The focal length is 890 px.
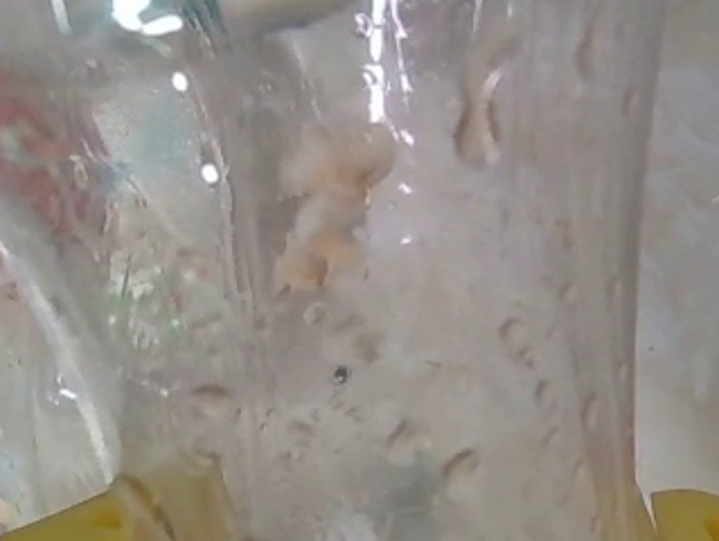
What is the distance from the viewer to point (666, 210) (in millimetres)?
319

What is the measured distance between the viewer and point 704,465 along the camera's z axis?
0.302m

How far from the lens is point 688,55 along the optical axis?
332mm

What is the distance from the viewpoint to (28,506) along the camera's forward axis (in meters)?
0.293

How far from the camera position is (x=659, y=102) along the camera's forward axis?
328mm

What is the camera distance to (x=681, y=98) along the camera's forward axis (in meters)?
0.329
